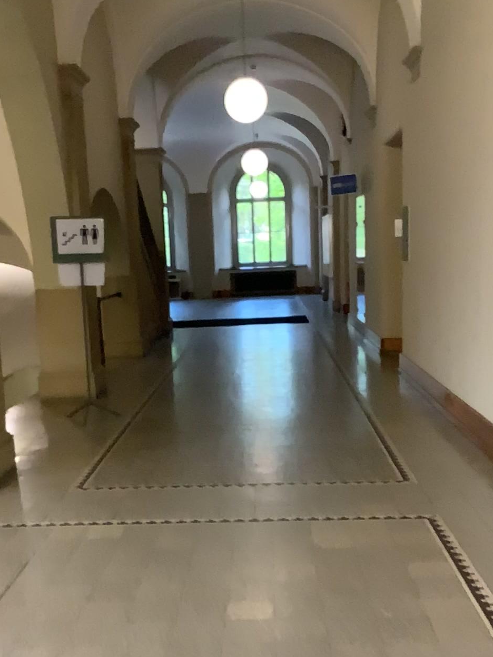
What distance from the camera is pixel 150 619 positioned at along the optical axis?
331cm

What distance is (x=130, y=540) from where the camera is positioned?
14.0ft

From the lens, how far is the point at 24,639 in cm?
315

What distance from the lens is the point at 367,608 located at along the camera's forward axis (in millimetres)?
3377

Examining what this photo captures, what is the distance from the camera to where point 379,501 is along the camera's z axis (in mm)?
4705

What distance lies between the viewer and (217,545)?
4170 millimetres

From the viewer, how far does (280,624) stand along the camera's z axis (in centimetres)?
325
